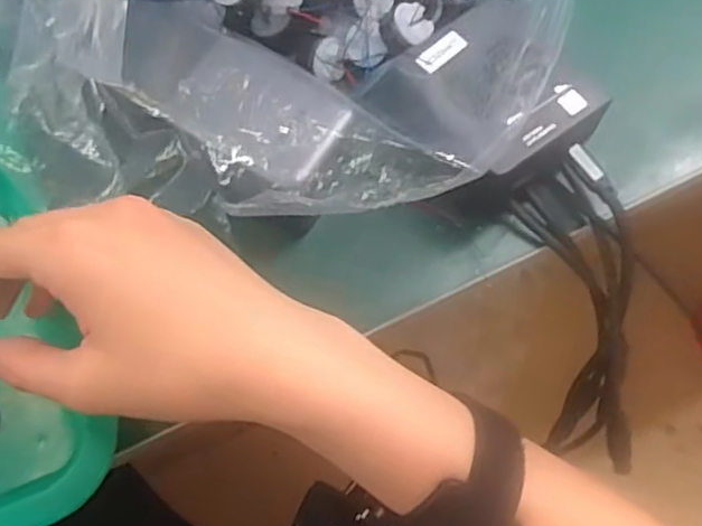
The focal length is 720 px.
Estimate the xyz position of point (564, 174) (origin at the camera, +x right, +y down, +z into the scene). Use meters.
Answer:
(0.107, -0.044, 0.372)

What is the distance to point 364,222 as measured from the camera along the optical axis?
361 mm

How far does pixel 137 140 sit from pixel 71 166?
0.107 feet

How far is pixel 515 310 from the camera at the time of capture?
1034 millimetres

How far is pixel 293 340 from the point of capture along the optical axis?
0.756ft

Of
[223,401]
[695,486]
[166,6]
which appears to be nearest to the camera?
[223,401]

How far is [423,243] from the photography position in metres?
0.365

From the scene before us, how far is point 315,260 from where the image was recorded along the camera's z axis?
0.357 metres

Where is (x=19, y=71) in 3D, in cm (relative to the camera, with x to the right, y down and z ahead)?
(-13.3, -7.7, 29.1)

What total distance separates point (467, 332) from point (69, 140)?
79.6cm

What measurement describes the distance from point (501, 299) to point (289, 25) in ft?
2.360

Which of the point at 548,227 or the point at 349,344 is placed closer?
the point at 349,344

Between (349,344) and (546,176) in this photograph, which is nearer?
(349,344)

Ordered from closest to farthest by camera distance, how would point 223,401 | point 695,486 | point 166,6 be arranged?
point 223,401, point 166,6, point 695,486

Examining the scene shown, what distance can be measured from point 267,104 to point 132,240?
120 mm

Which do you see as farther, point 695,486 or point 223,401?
point 695,486

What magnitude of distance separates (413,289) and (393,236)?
0.028 metres

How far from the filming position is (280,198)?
0.971ft

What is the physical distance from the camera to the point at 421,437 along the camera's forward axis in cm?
23.6

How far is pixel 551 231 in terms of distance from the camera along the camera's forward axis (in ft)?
1.187

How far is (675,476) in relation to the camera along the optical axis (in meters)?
1.108

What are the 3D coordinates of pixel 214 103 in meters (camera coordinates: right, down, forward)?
(-0.061, -0.071, 0.325)

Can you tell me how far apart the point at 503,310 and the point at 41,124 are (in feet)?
2.668
